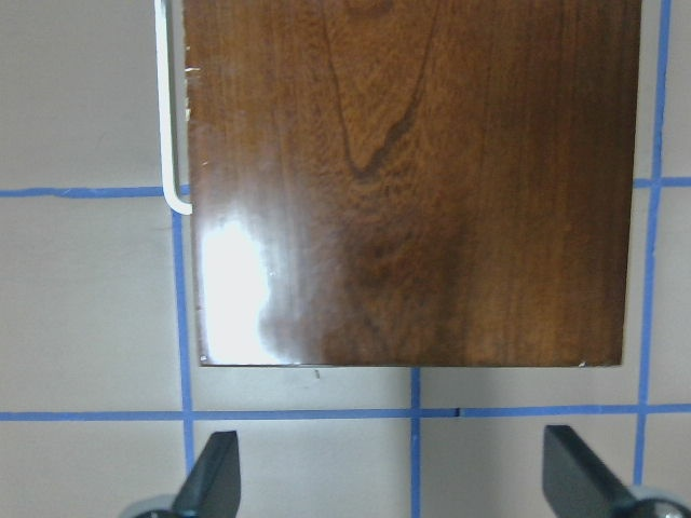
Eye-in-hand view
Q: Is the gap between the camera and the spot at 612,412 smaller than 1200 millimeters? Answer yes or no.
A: yes
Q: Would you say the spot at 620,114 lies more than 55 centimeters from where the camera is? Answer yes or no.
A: no
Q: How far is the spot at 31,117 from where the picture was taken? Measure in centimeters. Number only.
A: 49.6
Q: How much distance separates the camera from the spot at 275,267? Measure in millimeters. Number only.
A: 302
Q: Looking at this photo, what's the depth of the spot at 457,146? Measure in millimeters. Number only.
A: 293
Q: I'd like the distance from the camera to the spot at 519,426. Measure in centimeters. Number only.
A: 53.8
